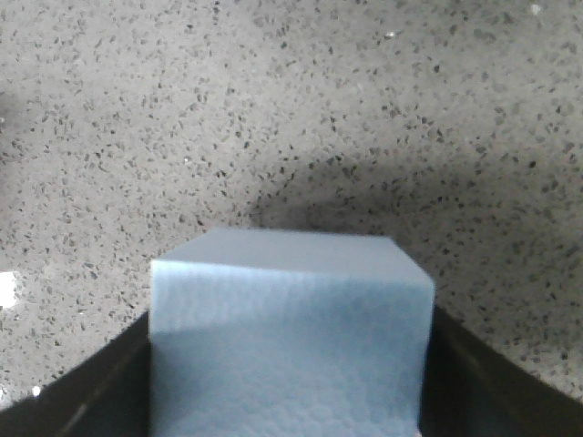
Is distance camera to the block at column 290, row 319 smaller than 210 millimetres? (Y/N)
Y
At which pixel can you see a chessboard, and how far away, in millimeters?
Not in view
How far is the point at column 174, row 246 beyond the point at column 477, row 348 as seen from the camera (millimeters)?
91 millimetres
